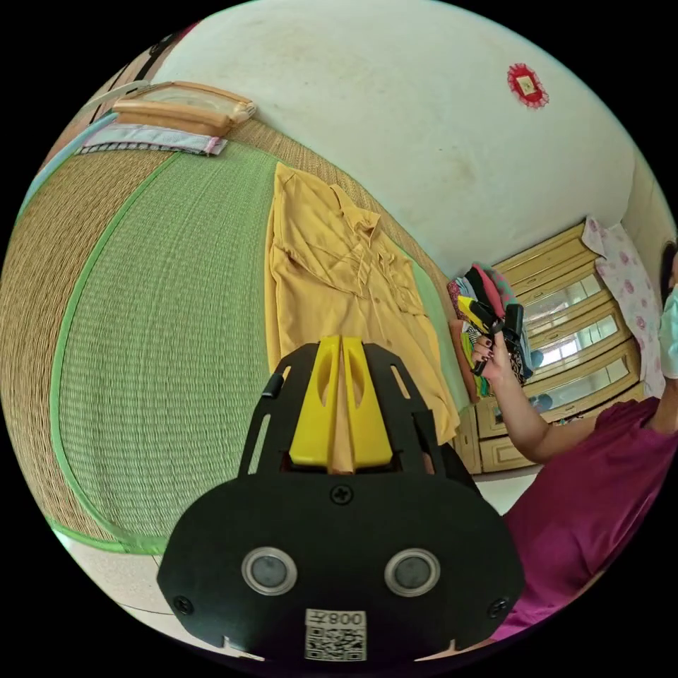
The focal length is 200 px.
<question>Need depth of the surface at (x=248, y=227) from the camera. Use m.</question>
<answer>0.285</answer>
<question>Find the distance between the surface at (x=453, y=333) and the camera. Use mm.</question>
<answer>882</answer>
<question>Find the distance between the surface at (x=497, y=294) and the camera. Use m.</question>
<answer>1.040</answer>
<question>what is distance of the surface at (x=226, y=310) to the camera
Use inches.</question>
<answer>8.9</answer>
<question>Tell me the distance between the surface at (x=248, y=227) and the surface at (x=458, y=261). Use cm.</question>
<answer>158.0</answer>
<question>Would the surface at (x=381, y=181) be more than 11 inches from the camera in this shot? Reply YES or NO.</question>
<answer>YES</answer>
